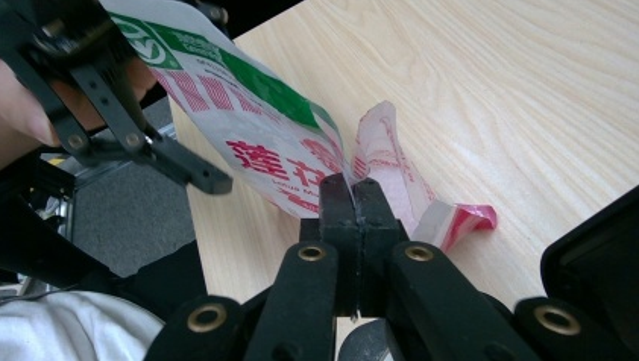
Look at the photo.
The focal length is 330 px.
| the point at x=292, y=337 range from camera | 5.0 cm |
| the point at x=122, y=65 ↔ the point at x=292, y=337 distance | 17.5 cm |
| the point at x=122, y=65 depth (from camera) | 16.9 cm |
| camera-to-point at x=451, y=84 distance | 28.6 cm |
